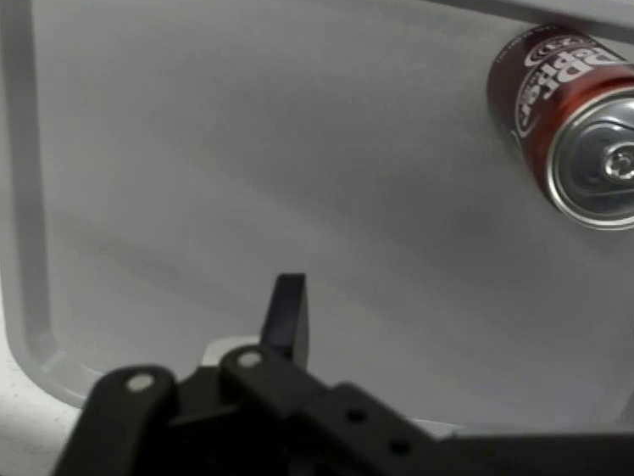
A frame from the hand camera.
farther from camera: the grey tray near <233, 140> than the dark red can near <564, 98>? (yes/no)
yes
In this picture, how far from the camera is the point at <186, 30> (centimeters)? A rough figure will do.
about 30 cm
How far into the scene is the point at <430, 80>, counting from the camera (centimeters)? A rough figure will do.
about 30 cm
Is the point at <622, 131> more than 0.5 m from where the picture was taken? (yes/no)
no
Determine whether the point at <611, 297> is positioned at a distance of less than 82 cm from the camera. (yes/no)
yes
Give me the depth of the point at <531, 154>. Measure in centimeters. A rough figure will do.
about 23 cm
